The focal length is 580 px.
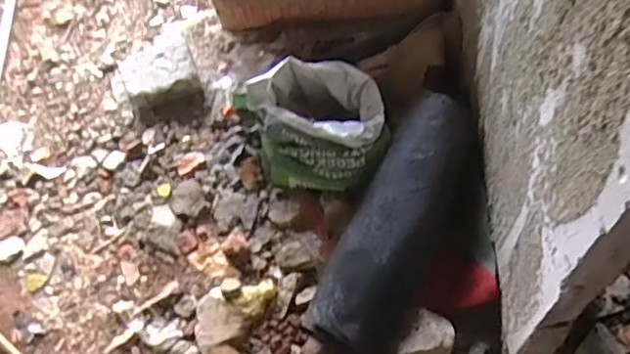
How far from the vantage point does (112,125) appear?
160.5 centimetres

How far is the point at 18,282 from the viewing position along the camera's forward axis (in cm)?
142.0

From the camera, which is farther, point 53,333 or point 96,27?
point 96,27

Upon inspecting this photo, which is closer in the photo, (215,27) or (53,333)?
(53,333)

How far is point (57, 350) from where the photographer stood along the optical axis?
1.337 meters

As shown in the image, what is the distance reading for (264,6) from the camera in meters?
1.500

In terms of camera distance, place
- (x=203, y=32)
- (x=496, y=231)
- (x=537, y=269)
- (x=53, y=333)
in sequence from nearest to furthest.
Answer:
(x=537, y=269) → (x=496, y=231) → (x=53, y=333) → (x=203, y=32)

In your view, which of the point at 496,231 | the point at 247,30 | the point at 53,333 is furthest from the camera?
the point at 247,30

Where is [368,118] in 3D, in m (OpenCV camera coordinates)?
(0.122, -0.133, 1.327)

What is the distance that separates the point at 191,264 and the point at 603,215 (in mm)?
972

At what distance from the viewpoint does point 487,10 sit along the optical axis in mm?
1147

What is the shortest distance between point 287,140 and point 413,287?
42.7cm

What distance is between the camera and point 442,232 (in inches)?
50.00

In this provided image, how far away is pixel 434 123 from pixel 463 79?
226 mm

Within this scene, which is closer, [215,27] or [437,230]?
[437,230]

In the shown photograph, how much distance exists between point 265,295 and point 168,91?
0.621 m

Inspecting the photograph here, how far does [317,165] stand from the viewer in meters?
1.339

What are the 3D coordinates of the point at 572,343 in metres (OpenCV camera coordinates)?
(0.521, 0.337, 1.176)

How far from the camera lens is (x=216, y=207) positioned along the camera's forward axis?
146.5 cm

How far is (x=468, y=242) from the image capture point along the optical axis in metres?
1.281

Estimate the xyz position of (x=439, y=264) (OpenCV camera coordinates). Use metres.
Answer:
(0.272, 0.191, 1.266)

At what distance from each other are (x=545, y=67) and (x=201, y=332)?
35.84 inches

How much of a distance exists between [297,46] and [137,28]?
576 millimetres
